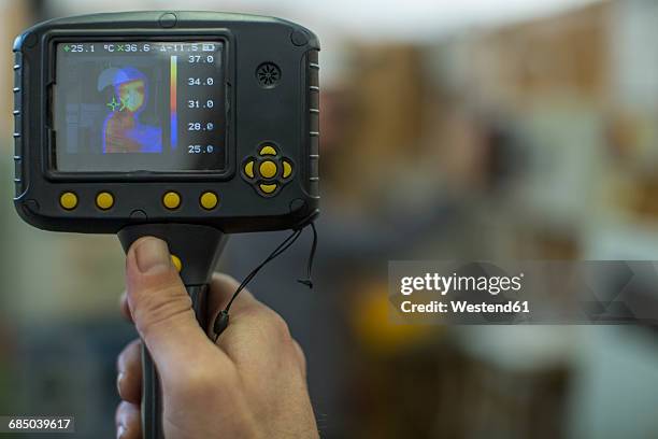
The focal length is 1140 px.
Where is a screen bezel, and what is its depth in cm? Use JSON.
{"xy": [128, 39], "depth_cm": 53.7}
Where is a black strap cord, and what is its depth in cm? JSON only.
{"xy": [251, 275], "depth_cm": 55.8}
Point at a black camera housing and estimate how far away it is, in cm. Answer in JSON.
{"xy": [244, 139], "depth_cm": 53.7}
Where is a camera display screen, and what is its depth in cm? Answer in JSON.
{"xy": [140, 105], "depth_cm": 53.9}
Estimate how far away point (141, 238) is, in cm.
53.5
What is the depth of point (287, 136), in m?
0.54
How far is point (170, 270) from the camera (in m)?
0.53
